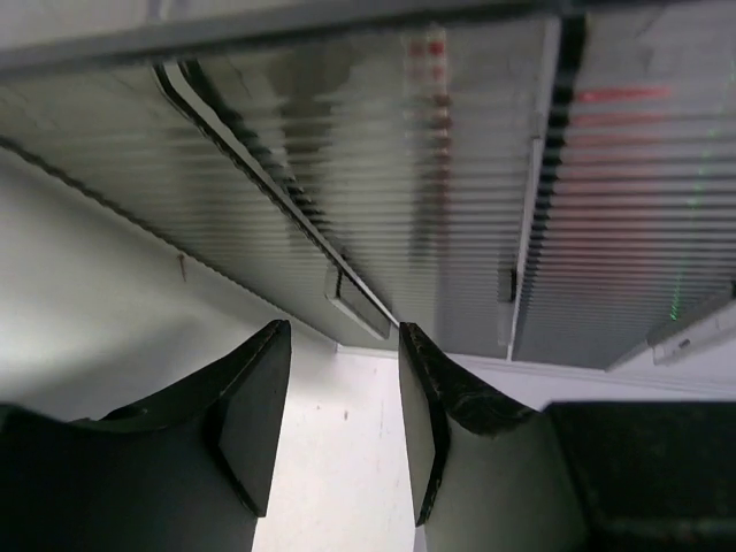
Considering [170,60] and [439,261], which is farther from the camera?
[439,261]

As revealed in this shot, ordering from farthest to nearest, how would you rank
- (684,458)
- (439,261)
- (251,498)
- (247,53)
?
(439,261) > (251,498) > (247,53) > (684,458)

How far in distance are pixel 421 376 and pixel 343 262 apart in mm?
58

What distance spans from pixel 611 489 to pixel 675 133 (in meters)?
0.06

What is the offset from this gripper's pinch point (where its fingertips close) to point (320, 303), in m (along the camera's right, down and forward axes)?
(-0.012, -0.007, 0.050)

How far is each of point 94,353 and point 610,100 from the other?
0.13m

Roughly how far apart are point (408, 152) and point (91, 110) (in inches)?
2.21

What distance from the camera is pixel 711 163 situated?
7.3 centimetres

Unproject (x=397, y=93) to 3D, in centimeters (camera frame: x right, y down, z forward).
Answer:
(0.5, -2.7, 6.4)

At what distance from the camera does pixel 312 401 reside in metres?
0.26

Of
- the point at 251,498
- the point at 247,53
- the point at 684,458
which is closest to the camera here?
the point at 684,458

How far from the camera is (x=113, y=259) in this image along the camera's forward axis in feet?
0.41

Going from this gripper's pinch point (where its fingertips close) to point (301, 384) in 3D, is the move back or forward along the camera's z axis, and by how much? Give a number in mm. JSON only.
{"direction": "forward", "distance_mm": 99}

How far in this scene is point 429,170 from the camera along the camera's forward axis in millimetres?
85

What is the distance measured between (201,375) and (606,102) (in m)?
0.09

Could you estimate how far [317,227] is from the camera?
0.12 meters

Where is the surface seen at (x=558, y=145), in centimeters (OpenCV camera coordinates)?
(3.2, -2.2, 7.3)

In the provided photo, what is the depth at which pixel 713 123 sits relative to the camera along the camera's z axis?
6.3 cm

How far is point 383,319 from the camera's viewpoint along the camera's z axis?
201mm

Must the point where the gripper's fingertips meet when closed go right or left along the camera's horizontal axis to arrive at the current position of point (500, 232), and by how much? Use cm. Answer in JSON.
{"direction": "right", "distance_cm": 3.9}

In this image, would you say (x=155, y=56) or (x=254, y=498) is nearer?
(x=155, y=56)

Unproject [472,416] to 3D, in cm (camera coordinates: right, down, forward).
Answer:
(1.8, 2.2, 7.3)

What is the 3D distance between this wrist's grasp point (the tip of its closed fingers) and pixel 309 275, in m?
0.03

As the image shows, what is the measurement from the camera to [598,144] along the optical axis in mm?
71

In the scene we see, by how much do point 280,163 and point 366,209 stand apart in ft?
0.08

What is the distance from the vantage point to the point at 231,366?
102 millimetres
